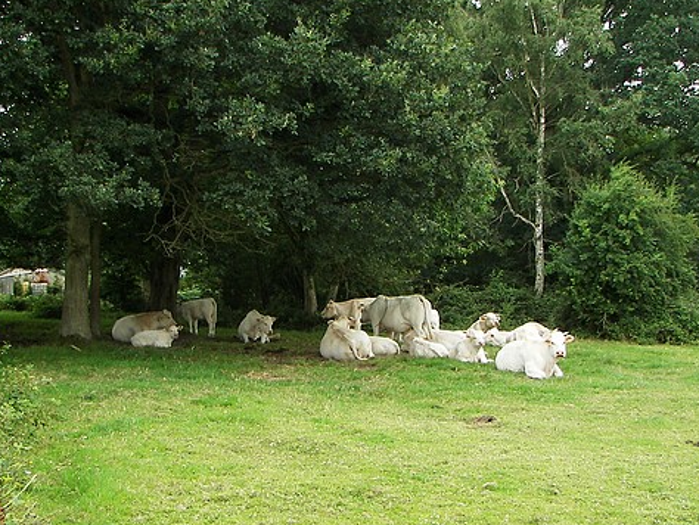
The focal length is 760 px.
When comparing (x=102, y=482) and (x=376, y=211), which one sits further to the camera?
(x=376, y=211)

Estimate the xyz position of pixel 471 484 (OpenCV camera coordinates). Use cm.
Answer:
(101, 184, 641)

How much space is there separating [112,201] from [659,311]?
15359 mm

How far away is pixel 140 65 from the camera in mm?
13141

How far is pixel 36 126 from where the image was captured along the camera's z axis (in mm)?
13862

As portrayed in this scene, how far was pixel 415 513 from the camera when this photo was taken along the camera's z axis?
5592 millimetres

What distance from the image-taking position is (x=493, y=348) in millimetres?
17236

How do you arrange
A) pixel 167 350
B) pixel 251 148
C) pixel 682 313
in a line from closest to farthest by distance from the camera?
pixel 251 148
pixel 167 350
pixel 682 313

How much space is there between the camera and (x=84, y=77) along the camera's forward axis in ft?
48.9

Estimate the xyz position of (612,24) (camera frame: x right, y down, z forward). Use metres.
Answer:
(10.79, -9.79, 31.28)

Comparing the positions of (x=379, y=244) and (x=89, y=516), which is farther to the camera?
(x=379, y=244)

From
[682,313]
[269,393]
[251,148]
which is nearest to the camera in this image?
[269,393]

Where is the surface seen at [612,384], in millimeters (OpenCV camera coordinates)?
(4207, 1942, 12401)

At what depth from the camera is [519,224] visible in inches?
1135

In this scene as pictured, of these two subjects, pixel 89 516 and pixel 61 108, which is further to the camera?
pixel 61 108

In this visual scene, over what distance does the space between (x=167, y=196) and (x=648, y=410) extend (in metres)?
10.4

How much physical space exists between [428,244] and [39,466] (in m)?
10.8

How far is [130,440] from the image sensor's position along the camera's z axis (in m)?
7.66

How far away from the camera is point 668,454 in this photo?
7.64m

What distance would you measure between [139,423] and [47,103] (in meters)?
8.66

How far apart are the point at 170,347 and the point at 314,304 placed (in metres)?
8.67

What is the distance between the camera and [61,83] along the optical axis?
16.0 meters

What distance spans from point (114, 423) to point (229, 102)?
6209mm
